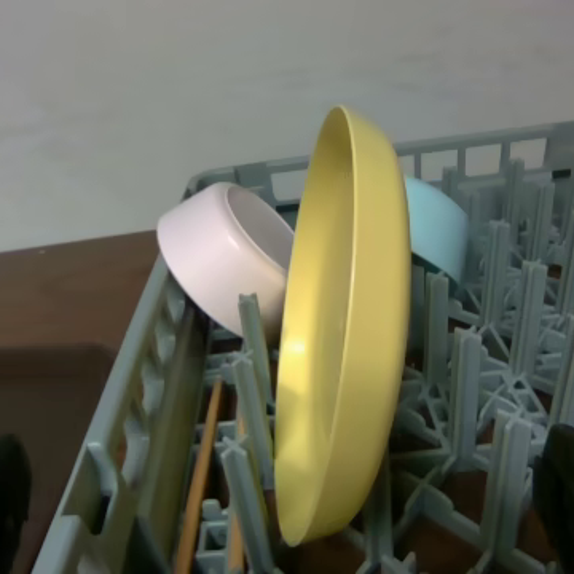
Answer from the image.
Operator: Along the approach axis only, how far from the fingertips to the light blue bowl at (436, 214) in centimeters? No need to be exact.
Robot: 25 cm or so.
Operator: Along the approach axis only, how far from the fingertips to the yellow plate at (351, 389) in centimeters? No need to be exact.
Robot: 5 cm or so.
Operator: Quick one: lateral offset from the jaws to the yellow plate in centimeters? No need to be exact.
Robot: Roughly 2 cm right for the yellow plate.
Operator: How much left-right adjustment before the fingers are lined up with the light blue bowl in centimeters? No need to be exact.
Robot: About 10 cm right, I think.
